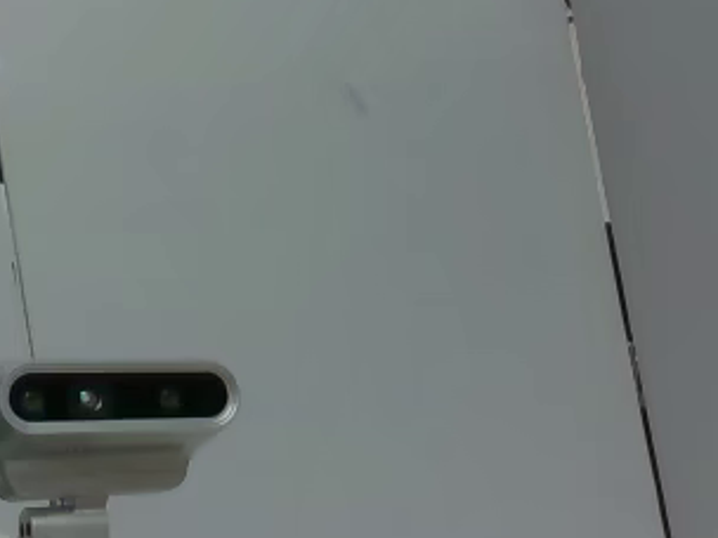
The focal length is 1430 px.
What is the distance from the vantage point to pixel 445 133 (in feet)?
3.183

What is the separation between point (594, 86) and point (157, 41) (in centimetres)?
30.6

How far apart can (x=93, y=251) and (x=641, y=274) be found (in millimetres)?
370

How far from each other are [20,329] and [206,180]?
0.494ft

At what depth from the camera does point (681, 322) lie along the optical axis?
94.9 cm

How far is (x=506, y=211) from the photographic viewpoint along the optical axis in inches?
38.68

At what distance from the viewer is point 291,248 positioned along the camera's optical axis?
929mm

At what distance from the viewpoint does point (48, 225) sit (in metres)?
0.876

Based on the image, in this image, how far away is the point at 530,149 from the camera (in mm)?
991

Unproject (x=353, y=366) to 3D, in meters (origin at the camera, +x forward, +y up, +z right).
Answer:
(0.940, -0.064, -0.004)

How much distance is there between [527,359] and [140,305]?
10.61 inches

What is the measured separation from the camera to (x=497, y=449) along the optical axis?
971 mm

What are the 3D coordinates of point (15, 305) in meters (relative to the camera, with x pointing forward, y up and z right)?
(0.867, -0.022, -0.210)

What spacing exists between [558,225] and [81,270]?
13.05 inches

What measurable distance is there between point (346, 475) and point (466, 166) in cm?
22.3

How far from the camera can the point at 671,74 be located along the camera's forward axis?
91.1 cm

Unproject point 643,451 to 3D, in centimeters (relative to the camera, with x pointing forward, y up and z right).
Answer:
(100.7, -12.6, 19.5)

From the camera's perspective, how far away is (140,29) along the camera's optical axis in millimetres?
902
